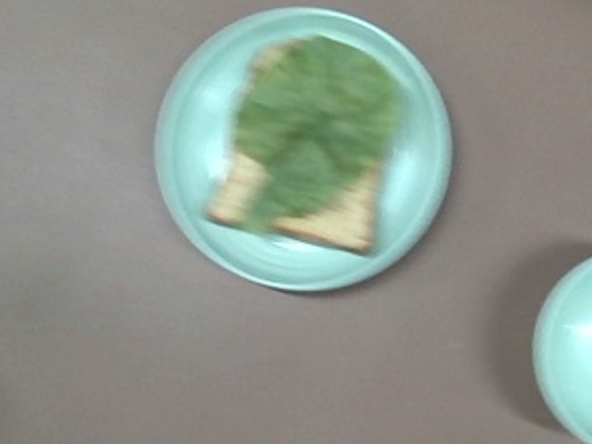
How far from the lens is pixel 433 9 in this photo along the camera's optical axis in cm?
57.4

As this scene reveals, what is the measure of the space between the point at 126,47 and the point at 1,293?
0.655 feet

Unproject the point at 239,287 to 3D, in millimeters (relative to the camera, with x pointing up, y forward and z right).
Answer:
(-47, 568, -38)

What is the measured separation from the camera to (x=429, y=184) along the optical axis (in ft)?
1.772

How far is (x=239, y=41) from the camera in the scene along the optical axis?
1.881ft

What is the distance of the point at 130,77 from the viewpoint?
0.599 metres

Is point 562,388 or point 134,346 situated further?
point 134,346

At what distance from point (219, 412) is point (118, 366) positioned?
7.9 centimetres

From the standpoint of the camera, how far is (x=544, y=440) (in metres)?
0.524

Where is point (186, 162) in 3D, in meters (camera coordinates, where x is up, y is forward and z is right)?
(0.041, 0.568, -0.074)

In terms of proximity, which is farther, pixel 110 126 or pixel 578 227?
pixel 110 126

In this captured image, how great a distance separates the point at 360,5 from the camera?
58.2 centimetres

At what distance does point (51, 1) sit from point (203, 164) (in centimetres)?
17.4

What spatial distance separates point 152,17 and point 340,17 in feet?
0.469

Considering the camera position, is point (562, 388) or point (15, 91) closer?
point (562, 388)

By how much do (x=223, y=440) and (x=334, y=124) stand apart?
0.234 meters

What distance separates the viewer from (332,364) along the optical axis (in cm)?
55.2

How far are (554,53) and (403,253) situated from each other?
184mm

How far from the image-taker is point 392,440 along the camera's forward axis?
1.768 ft

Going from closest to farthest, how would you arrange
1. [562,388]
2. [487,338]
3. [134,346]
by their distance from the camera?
[562,388], [487,338], [134,346]

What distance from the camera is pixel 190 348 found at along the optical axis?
0.567m

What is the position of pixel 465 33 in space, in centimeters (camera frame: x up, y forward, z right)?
(13.9, 56.8, 12.5)

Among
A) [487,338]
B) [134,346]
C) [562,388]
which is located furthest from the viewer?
[134,346]
